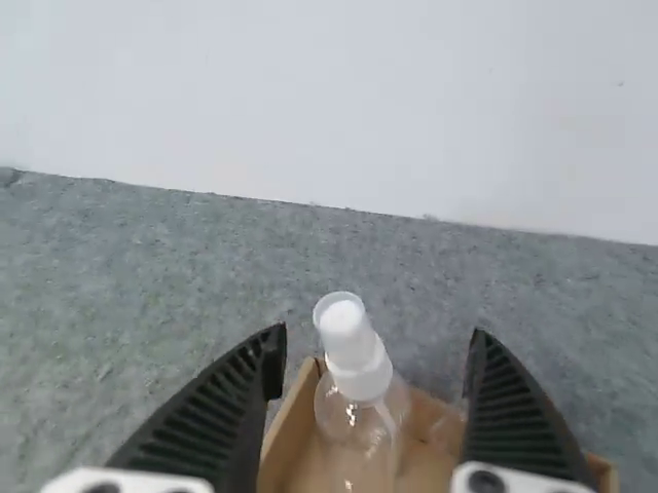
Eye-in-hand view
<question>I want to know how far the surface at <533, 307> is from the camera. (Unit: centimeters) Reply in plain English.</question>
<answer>From the viewpoint of this photo, the surface at <533, 307> is 39.8 cm away.</answer>
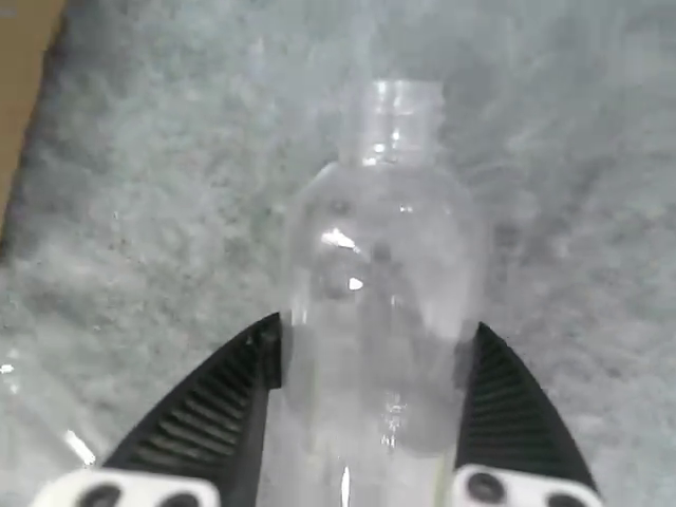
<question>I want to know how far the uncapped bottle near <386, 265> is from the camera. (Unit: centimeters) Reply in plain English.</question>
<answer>From the viewpoint of this photo, the uncapped bottle near <386, 265> is 12.3 cm away.</answer>
